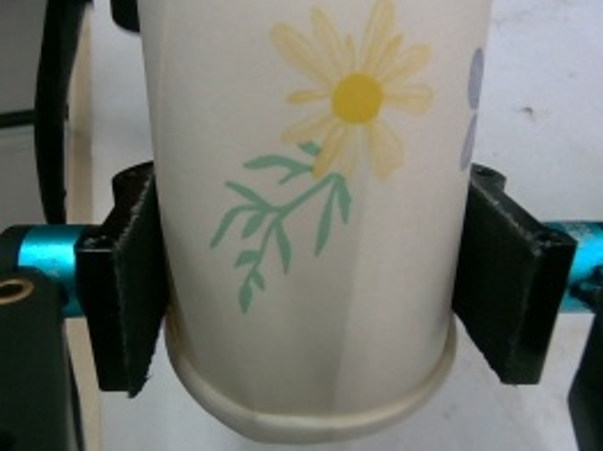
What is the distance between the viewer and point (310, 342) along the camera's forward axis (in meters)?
0.082

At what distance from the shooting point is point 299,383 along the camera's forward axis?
0.275 ft

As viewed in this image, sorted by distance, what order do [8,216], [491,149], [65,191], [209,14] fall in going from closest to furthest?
1. [209,14]
2. [65,191]
3. [491,149]
4. [8,216]

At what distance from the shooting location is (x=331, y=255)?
7.8 cm

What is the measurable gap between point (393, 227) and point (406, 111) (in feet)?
0.058

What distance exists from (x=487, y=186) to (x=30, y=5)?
2.374 metres

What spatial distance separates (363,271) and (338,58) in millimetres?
32

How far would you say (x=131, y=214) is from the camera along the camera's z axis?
3.34 inches

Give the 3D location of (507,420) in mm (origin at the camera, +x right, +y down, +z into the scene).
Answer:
(72, 68, 180)

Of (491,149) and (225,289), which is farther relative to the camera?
(491,149)

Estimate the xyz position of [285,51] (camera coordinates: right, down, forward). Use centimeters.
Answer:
(-0.2, -2.4, 6.7)

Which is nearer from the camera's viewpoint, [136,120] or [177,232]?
[177,232]

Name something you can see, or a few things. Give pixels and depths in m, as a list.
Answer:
- flowered paper cup (310, 179): 0.074 m

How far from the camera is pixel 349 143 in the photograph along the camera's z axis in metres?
0.072

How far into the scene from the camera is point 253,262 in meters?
0.078

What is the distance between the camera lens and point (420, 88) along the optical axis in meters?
0.072

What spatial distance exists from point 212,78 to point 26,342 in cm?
4.3

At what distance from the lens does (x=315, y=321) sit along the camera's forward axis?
8.1 centimetres
